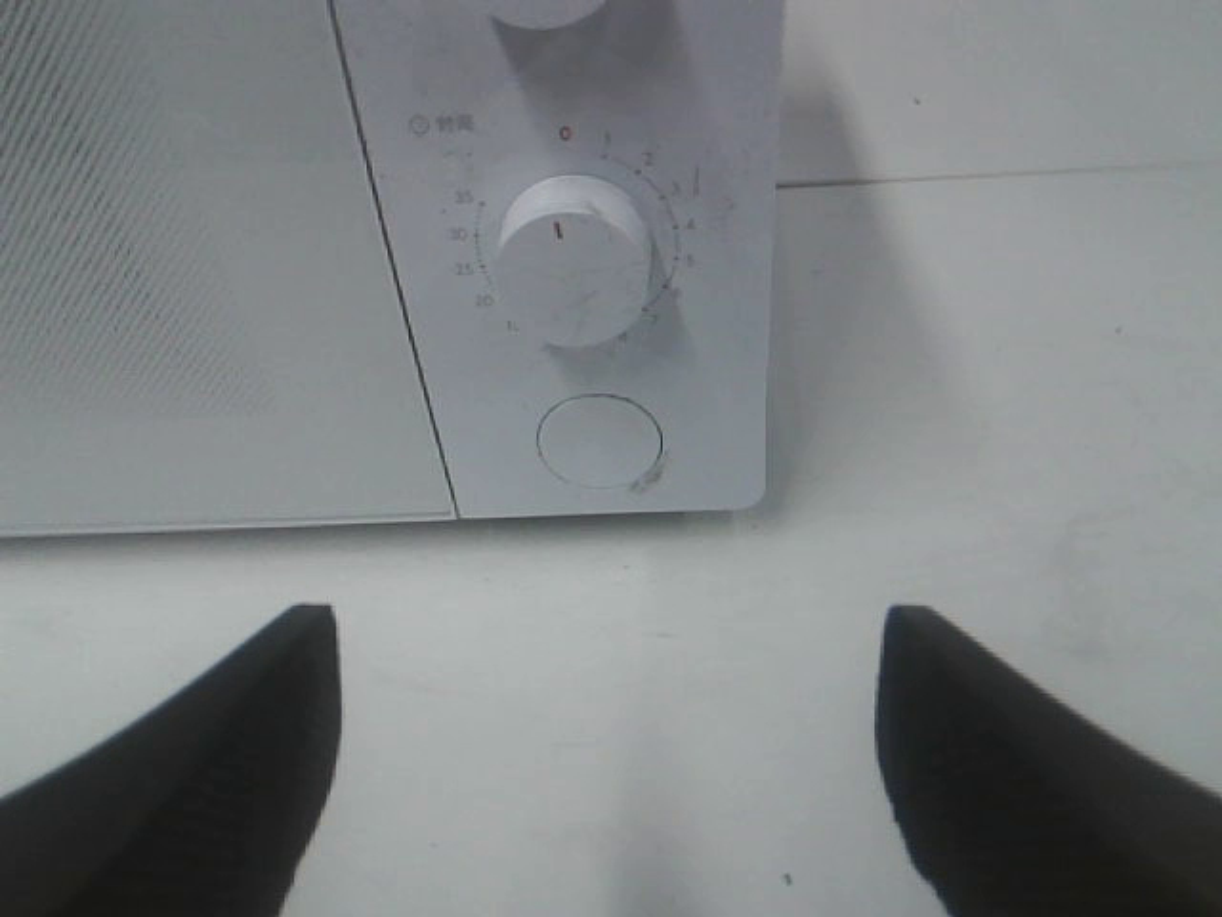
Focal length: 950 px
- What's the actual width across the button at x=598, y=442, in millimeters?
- 35 millimeters
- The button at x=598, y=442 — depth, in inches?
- 10.6 inches
